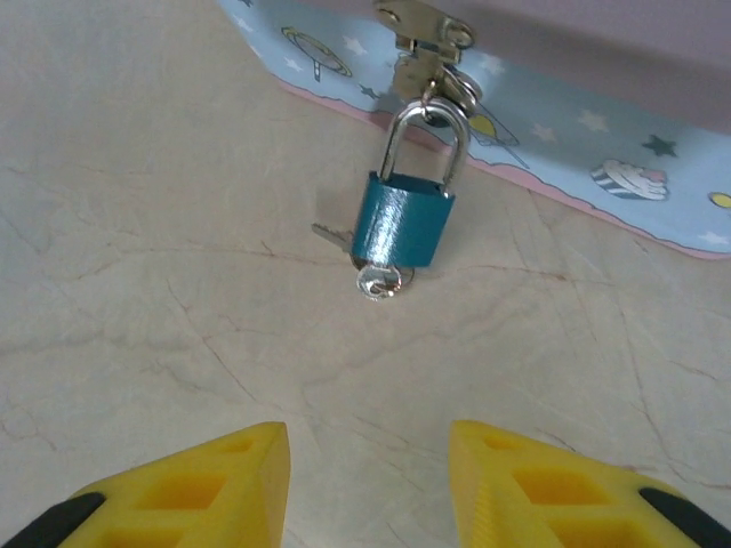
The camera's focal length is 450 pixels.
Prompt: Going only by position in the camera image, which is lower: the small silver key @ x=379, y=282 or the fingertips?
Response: The fingertips are lower in the camera image.

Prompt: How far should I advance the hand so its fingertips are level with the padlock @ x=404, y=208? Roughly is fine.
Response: Looks like 5 cm.

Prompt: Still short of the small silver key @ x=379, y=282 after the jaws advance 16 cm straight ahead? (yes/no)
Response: No.

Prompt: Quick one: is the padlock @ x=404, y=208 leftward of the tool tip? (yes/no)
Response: No.

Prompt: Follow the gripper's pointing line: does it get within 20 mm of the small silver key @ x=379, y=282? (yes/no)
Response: Yes.

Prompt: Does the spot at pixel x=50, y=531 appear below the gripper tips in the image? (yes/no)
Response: Yes.

